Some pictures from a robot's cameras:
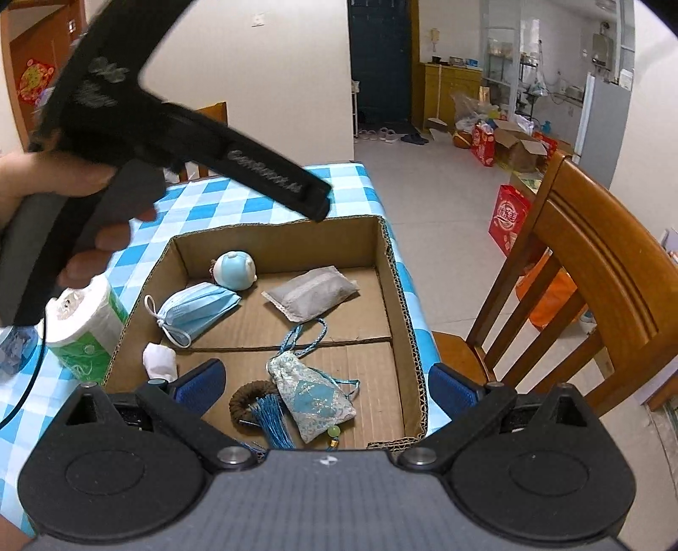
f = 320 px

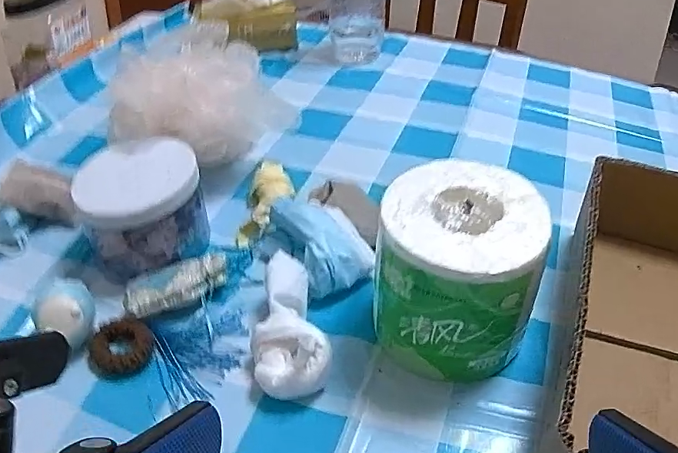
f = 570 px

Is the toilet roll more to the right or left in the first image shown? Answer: left
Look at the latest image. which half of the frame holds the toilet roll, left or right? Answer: right
